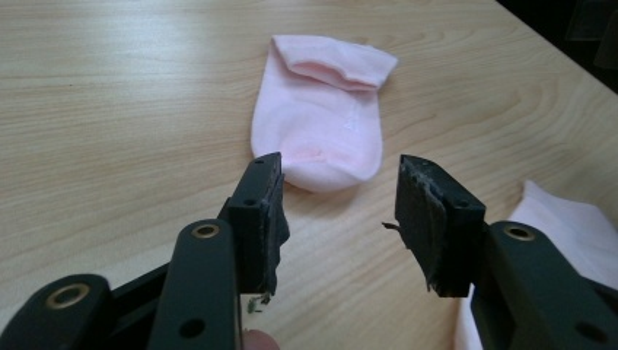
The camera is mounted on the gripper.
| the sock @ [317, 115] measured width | 7.9 cm |
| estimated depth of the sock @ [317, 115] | 18.9 cm |
